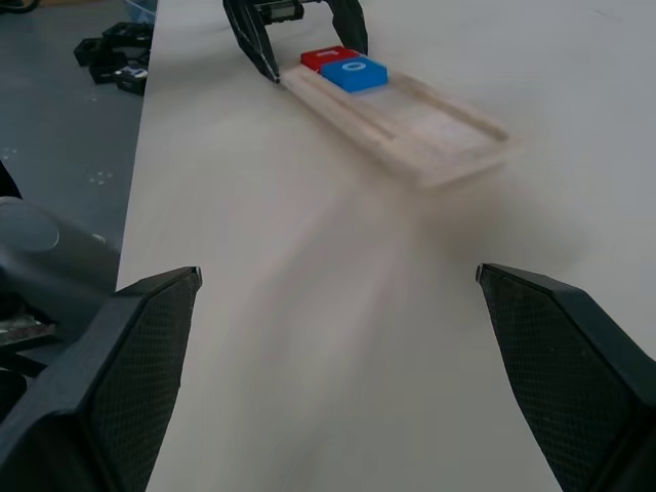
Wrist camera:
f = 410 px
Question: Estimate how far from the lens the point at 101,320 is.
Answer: About 6.7 cm from the camera.

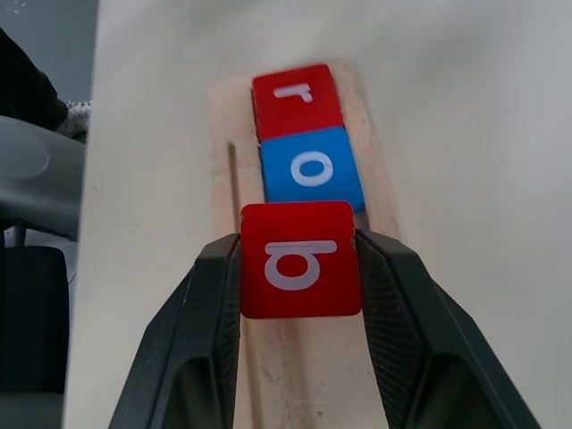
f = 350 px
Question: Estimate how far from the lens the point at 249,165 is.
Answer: About 13.7 cm from the camera.

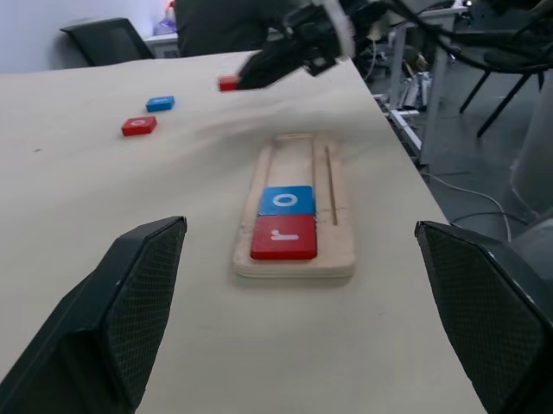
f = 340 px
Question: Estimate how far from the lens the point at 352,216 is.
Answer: About 20.5 cm from the camera.

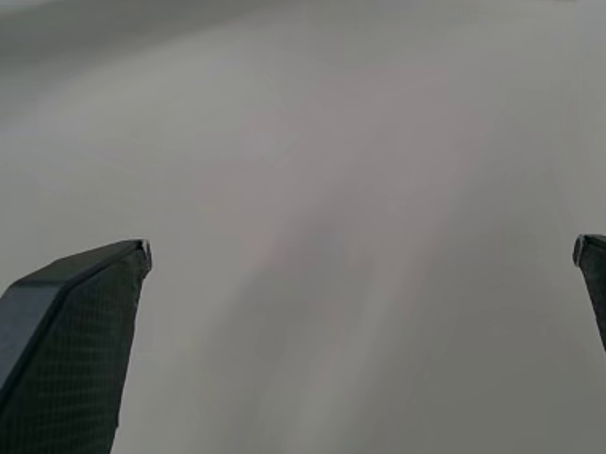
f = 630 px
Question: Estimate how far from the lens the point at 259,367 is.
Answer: About 16.7 cm from the camera.

